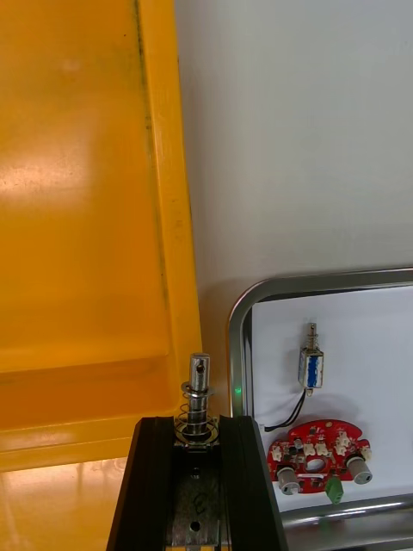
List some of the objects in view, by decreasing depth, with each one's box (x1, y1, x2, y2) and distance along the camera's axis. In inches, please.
silver metal tray: [229, 268, 413, 550], 12.0 in
red circuit board: [268, 419, 371, 493], 11.2 in
white paper sheet: [252, 287, 413, 511], 11.1 in
yellow plastic bin: [0, 0, 200, 472], 10.3 in

